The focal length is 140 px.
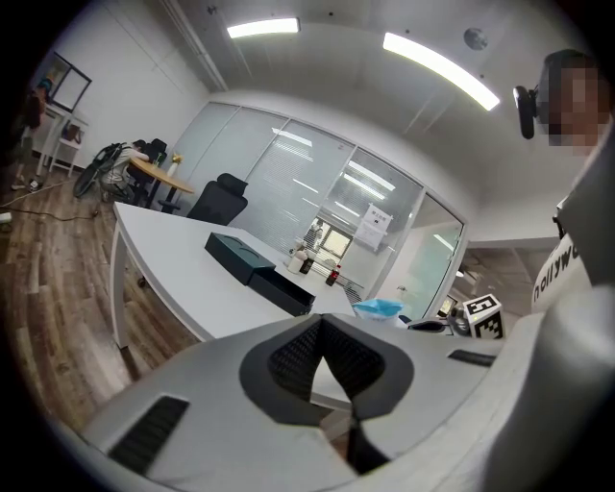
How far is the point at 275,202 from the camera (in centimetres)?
180.3

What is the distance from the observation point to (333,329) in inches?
3.37

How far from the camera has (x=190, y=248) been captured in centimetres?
40.3

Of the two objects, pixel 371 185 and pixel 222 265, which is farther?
pixel 371 185

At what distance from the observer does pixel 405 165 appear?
173.0 centimetres

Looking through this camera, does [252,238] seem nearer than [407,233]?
Yes

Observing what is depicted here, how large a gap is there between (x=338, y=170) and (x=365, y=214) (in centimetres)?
67.9

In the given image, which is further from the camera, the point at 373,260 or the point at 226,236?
the point at 373,260

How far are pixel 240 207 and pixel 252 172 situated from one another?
83.2 cm

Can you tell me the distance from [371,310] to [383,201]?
6.075 feet

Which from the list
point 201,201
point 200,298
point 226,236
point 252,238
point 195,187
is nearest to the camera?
point 200,298

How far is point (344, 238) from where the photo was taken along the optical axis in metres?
1.77

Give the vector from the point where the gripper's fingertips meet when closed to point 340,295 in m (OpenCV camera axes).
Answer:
(0.162, 0.298, 0.795)

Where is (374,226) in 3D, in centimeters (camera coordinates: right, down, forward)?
(74.8, -19.5, 173.7)

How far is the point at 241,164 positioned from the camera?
1.85 metres

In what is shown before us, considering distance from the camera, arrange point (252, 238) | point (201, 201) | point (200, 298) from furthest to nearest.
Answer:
point (201, 201) → point (252, 238) → point (200, 298)

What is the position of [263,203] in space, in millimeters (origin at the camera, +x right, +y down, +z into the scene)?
(-670, -509, 1811)

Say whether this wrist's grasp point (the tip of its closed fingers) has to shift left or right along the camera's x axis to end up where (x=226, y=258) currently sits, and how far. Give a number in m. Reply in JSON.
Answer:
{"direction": "left", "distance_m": 0.309}

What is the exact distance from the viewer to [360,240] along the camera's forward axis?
5.760 ft

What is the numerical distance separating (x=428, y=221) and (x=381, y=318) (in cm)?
223.2

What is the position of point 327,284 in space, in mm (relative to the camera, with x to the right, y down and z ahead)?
(88, 302, 985)

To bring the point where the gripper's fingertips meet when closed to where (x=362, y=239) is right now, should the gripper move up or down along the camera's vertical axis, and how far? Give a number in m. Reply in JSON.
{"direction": "up", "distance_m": 0.079}

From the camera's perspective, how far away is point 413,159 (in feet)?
5.66

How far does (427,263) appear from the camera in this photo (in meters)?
1.76

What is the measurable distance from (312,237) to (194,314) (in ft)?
5.27

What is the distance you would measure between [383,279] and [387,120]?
7.907 ft

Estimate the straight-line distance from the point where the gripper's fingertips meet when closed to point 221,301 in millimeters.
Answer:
306
